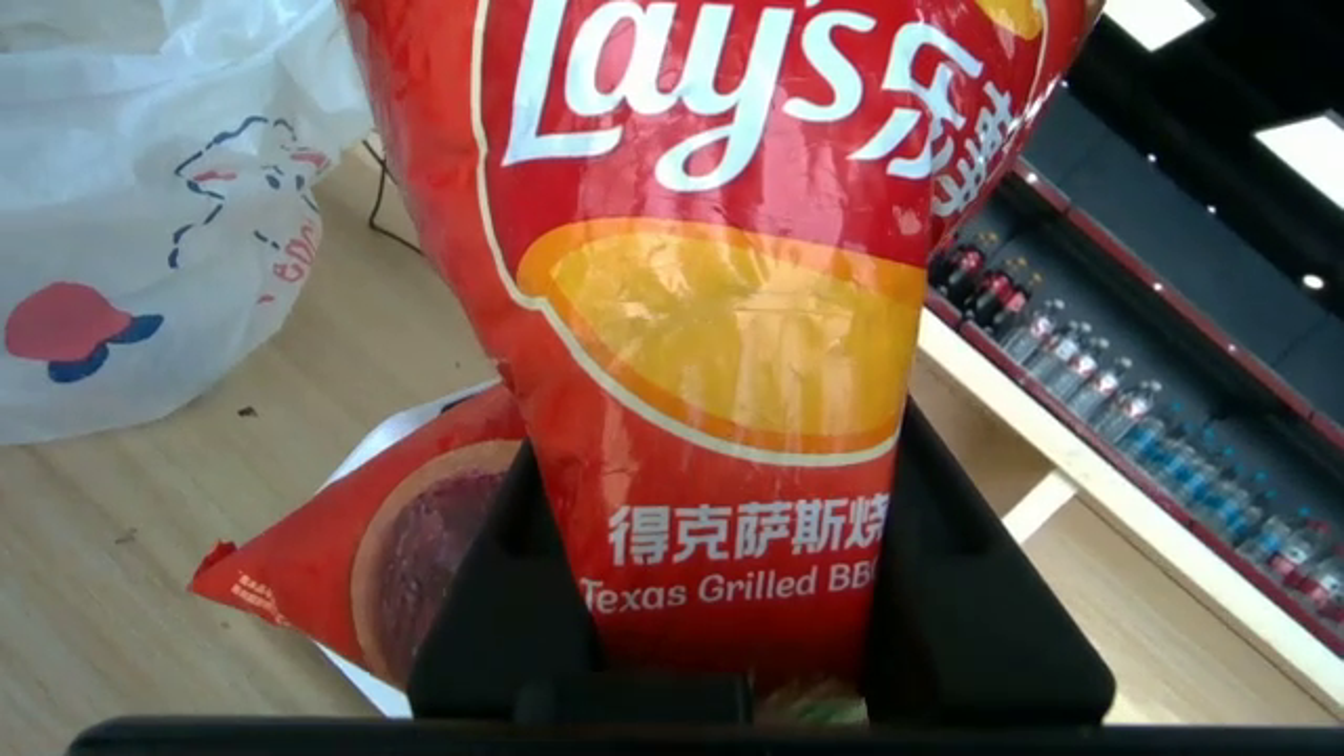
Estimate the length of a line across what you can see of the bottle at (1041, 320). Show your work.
True span ≈ 24.8 cm
Edge pixels: (1008, 355), (1061, 301)
Span in the image = √((1061 - 1008)² + (355 - 301)²) = 76 px
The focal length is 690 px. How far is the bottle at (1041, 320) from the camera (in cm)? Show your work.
Depth = focal length × true span / span in the image = 690 × 24.8 / 76 = 225.2 cm
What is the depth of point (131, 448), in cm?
18.9
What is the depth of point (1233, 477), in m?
2.14
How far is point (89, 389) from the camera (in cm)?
15.7
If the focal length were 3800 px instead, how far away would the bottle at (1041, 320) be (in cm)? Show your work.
Depth = focal length × true span / span in the image = 3800 × 24.8 / 76 = 1240.0 cm
